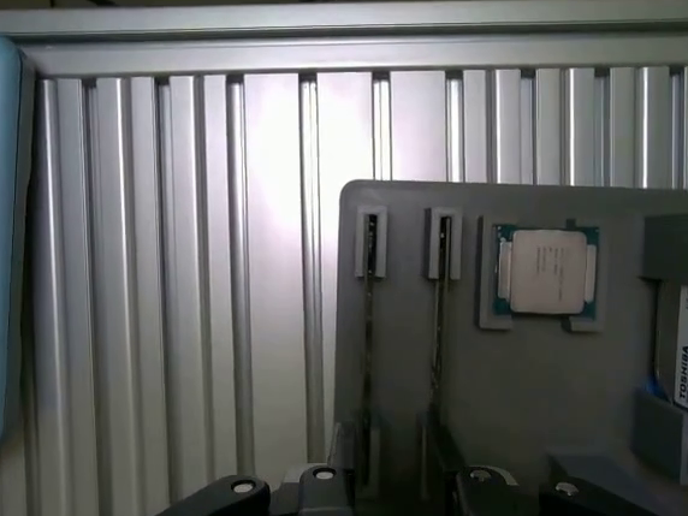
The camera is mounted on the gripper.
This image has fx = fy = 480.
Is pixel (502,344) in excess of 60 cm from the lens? nope
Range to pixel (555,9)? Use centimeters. 24.9
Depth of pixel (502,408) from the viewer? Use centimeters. 25.0
